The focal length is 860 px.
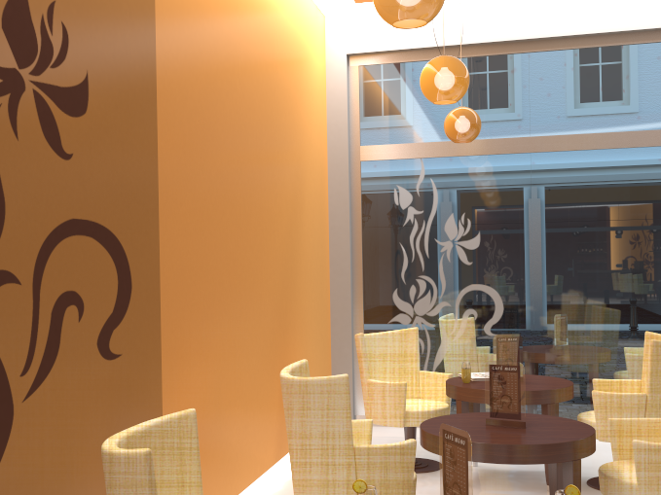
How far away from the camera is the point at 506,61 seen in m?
7.93

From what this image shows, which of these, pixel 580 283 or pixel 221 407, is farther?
pixel 580 283

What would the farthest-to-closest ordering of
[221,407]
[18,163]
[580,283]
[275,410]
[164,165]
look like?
[580,283]
[275,410]
[221,407]
[164,165]
[18,163]

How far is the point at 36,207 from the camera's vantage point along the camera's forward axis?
3.12 metres

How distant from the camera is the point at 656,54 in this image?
302 inches

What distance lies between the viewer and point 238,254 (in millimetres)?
5465

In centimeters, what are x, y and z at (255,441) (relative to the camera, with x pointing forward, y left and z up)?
(572, 50, -130)

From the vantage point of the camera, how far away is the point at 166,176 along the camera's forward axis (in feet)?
14.2

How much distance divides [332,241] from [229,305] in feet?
9.82

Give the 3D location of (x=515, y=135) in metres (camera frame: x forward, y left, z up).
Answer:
(7.91, -1.66, 1.01)

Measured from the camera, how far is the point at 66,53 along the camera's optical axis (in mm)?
3374

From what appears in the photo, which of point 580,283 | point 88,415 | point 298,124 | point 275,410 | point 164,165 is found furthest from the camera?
point 580,283

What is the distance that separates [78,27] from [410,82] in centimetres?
500

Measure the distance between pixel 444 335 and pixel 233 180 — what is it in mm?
3340

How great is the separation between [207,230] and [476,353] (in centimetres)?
380

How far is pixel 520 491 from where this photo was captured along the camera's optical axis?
5.78m

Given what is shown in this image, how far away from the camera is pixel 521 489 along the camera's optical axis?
5826 millimetres

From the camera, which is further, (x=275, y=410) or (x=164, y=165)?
(x=275, y=410)

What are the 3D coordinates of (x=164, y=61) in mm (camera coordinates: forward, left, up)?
(4343, 843, 940)

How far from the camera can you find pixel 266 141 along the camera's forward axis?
614cm

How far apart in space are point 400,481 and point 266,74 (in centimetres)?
323

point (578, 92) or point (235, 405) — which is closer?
point (235, 405)

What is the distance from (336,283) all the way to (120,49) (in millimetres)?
4569
